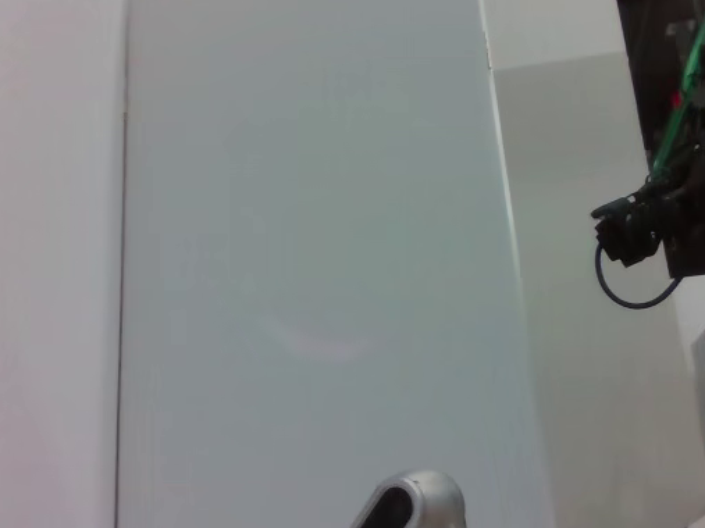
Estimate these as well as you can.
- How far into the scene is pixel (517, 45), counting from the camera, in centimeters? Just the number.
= 207.0
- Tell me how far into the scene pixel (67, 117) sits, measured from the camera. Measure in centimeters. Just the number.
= 78.2
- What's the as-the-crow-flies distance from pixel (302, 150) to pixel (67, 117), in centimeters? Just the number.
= 21.5
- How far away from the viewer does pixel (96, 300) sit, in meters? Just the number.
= 0.775
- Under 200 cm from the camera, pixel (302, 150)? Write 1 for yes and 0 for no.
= 1
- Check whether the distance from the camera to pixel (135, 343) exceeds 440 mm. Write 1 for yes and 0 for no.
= 1
